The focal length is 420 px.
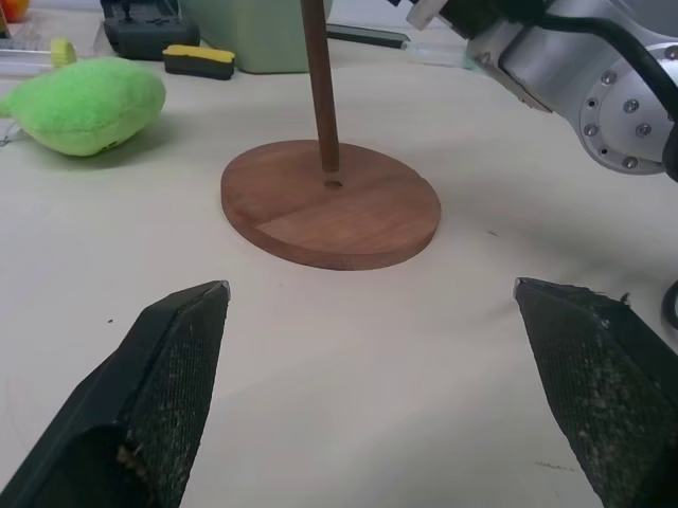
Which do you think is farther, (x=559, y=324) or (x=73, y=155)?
(x=73, y=155)

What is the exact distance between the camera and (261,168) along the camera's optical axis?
28.0 cm

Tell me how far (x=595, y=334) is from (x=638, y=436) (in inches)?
0.65

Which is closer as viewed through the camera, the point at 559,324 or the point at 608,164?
the point at 559,324

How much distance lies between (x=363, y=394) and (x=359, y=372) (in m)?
0.011

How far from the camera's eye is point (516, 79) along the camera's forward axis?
0.211 meters

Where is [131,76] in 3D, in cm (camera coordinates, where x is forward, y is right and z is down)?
(27.3, -13.5, -11.9)

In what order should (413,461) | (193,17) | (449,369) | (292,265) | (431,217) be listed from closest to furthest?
(413,461), (449,369), (292,265), (431,217), (193,17)

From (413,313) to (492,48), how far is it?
0.137m

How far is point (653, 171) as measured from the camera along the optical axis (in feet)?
0.680

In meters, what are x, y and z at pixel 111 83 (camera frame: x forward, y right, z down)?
(0.262, -0.142, -0.110)

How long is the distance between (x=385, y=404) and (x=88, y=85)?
25.4cm

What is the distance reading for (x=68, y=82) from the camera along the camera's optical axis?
254 mm

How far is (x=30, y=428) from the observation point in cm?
13.9

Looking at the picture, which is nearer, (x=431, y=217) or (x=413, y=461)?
(x=413, y=461)

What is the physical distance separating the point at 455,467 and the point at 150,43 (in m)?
0.493

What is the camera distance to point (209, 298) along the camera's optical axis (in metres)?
0.089

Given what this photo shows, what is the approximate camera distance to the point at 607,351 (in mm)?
69

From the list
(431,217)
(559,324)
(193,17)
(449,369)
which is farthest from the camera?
(193,17)

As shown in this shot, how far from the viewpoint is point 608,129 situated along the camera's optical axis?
20.1 cm

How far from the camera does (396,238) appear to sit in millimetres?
240

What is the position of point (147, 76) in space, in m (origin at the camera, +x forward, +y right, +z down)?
(0.286, -0.130, -0.124)

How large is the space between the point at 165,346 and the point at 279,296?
0.455 feet
